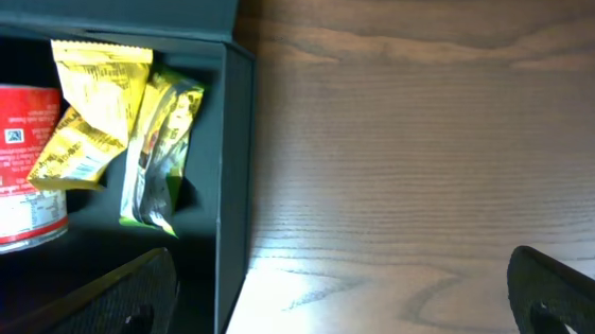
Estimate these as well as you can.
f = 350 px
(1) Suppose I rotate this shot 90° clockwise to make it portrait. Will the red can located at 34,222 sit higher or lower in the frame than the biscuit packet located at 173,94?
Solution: Higher.
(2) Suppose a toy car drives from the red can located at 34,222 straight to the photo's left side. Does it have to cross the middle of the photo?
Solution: No.
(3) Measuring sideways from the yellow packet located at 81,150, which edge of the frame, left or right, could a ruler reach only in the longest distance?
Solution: Right.
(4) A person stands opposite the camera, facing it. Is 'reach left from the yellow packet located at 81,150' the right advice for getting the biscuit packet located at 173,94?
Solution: Yes.
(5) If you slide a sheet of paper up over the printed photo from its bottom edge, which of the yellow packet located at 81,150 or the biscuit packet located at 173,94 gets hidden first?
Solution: The yellow packet.
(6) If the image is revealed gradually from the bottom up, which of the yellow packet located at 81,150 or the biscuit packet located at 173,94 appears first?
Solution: The yellow packet.
